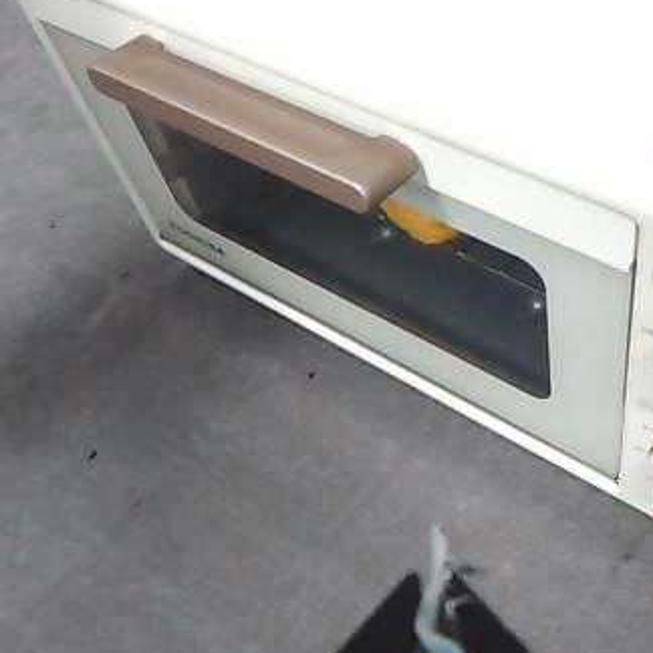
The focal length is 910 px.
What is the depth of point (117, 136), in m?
0.435
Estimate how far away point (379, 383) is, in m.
0.478
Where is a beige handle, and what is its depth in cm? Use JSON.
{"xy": [353, 170], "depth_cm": 28.6}
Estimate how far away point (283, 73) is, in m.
0.304
